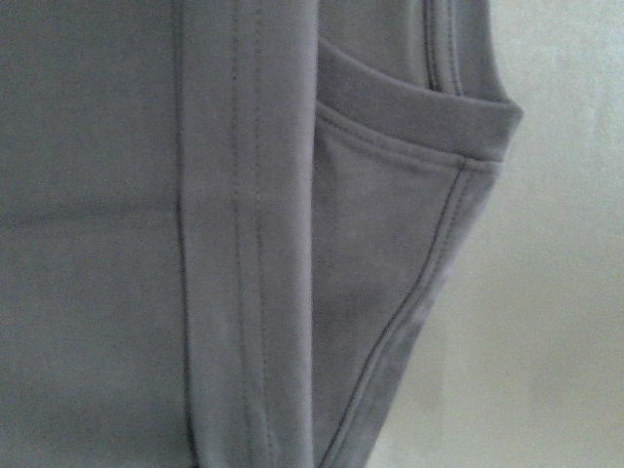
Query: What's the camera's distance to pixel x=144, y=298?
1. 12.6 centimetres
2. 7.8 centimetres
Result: 1
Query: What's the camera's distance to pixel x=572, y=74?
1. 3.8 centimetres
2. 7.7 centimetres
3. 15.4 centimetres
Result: 3
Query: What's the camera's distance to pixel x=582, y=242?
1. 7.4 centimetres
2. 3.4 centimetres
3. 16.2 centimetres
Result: 3
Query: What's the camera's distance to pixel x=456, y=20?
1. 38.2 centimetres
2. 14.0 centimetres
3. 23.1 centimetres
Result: 2
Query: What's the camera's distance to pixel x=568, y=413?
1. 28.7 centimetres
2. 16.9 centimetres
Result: 2
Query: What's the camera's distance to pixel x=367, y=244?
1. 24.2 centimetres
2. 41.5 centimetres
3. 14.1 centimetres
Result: 3
